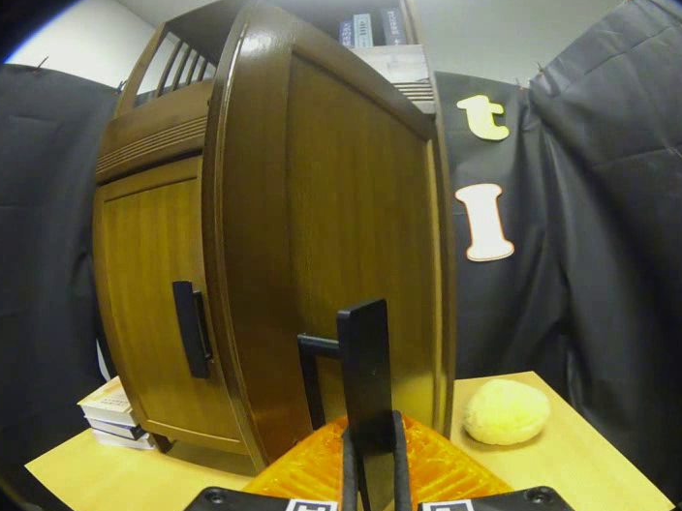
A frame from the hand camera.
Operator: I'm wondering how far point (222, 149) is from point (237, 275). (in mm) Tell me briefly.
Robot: About 60mm apart.
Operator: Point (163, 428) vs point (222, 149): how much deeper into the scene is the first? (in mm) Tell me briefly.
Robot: I'd say 305mm.
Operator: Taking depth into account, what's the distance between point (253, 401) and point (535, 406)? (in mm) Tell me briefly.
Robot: It comes to 573mm.
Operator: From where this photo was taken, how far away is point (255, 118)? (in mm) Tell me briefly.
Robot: It's roughly 130mm from the lens.
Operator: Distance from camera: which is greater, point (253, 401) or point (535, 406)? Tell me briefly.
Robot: Point (535, 406).
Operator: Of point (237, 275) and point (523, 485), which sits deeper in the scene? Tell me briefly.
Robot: I'd go with point (523, 485).
